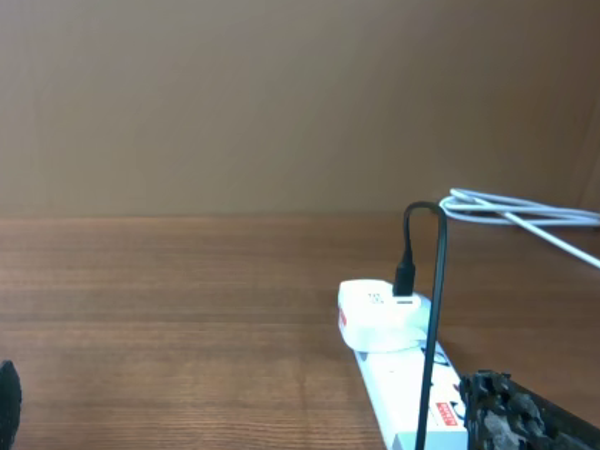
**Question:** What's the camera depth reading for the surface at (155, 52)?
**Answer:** 54.3 centimeters

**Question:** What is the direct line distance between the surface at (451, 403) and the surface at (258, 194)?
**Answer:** 39.4 centimeters

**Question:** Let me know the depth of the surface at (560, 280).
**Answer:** 54.2 centimeters

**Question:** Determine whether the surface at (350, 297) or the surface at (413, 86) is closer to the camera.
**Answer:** The surface at (350, 297)

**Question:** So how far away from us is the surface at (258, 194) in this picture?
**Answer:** 64.5 centimeters

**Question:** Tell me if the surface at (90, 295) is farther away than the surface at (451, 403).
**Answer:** Yes

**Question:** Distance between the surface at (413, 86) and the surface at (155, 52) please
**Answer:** 33.0 centimeters

